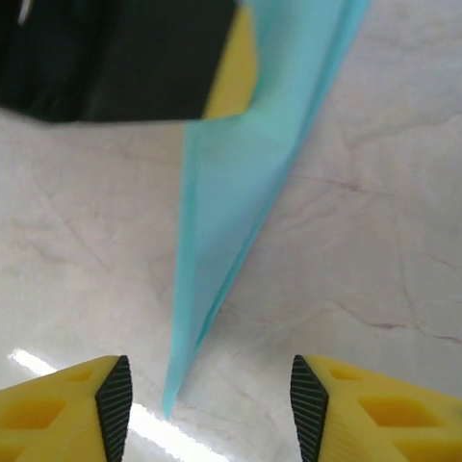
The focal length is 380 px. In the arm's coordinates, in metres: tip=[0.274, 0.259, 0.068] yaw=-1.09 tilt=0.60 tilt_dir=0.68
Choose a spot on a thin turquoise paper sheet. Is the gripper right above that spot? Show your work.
Thin turquoise paper sheet: pixel (239, 158)
Spot straight below the gripper: (230, 339)
Error right in the image ≈ 0.006 m
Error up in the image ≈ 0.072 m
Image right, in the arm's axes = (cos(yaw), sin(yaw)) = (cos(-1.09), sin(-1.09)) = (0.462, -0.887)
Image up, in the arm's axes = (-sin(yaw), cos(yaw)) = (0.887, 0.462)
Move = error right × image right + error up × image up = 0.006 × (0.462, -0.887) + 0.072 × (0.887, 0.462) = (0.067, 0.028) m
New position = tip + move = (0.274, 0.259) + (0.067, 0.028) = (0.341, 0.287) m
Distance to move = √(0.067² + 0.028²) = 0.073 m
Lined up (within 0.02 m)? 0.073 ≥ 0.02, so no
